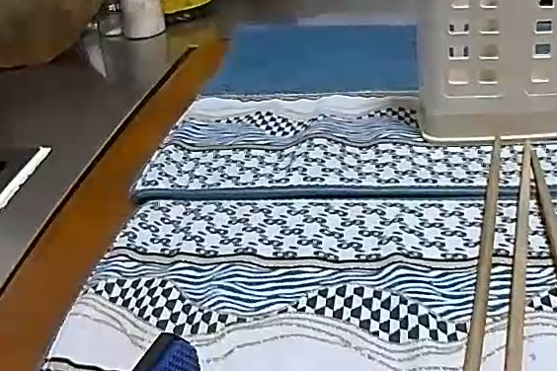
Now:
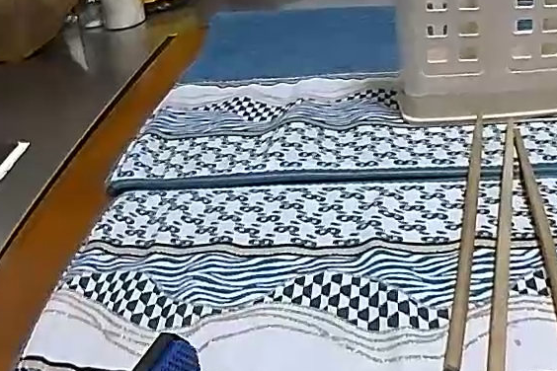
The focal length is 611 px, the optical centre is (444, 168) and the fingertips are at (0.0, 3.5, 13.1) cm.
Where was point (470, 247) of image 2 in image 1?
[488, 264]
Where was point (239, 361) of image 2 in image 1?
[263, 368]
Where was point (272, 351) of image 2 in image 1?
[295, 360]
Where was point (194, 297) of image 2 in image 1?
[219, 305]
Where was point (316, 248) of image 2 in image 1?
[338, 261]
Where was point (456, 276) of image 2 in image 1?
[474, 291]
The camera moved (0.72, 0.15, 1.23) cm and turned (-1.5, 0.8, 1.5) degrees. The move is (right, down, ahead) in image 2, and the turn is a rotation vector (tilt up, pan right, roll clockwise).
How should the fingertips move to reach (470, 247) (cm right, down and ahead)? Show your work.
Match in image 1: (488, 264)
Lens distortion: small
Without the rotation = (488, 264) rotated by (1.5, -0.8, -1.5) degrees = (482, 247)
Disparity in x = 482 − 470 = 12 px
Pixels from centre = 482 − 444 = 38 px
Depth = (focal length × move right − pixels from centre × move ahead) / disparity = (611 × 0.72 − 38 × 1.23) / 12 = (439.92 − 46.74) / 12 = 393.18 / 12 = 32.8 cm
Right of the camera = (x − centre x) × depth / focal length = (470 − 444) × 32.8 / 611 = 1.4 cm
Down from the camera = (y − centre y) × depth / focal length = (247 − 168) × 32.8 / 611 = 4.2 cm
Offset = (right, down, depth) − fingertips = (1.4, 4.2, 32.8) − (0.0, 3.5, 13.1) = (1.4, 0.7, 19.7) cm
Between the fingers? no
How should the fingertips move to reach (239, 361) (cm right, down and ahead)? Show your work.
Match in image 1: (263, 368)
Lens distortion: too large to triangulate
Depth ≈ 26.2 cm
Right of the camera ≈ -9.5 cm
Down from the camera ≈ 9.0 cm
Offset = (right, down, depth) − fingertips = (-9.5, 9.0, 26.2) − (0.0, 3.5, 13.1) = (-9.5, 5.5, 13.1) cm
Between the fingers? no
